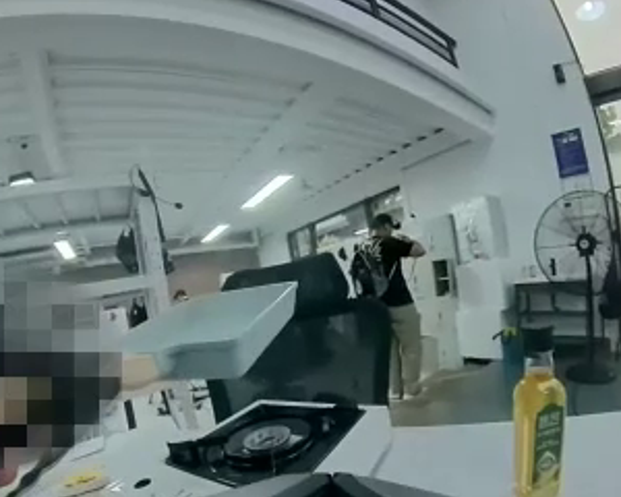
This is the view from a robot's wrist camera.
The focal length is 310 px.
- Point column 191, row 425 — depth (m)?
- 1.11 m.
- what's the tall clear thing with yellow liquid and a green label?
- It's a bottle, probably of cooking oil.
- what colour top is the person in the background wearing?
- black
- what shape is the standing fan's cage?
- round
